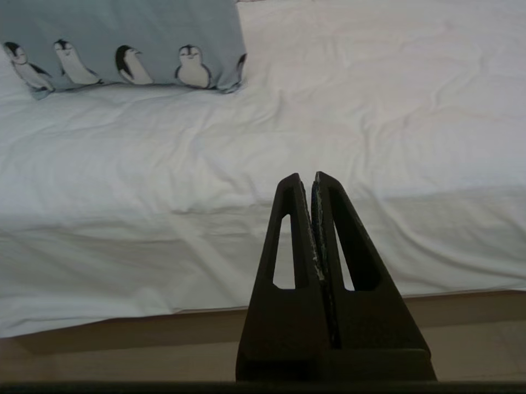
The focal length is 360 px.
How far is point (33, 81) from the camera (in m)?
0.729
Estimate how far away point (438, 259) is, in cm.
59.0
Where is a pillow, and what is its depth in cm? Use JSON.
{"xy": [114, 32], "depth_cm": 61.9}
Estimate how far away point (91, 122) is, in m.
0.660
